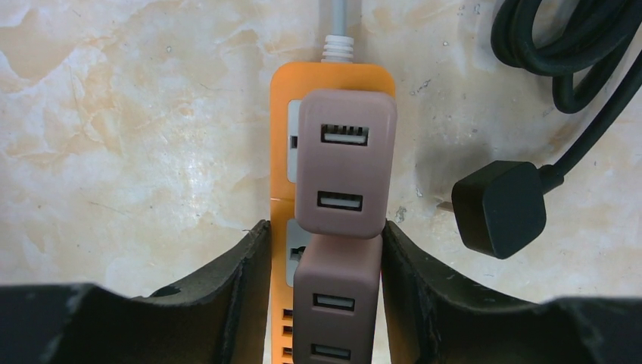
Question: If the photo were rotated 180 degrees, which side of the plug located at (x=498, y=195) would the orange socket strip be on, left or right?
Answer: right

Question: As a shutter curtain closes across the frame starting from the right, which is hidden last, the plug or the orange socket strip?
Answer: the orange socket strip

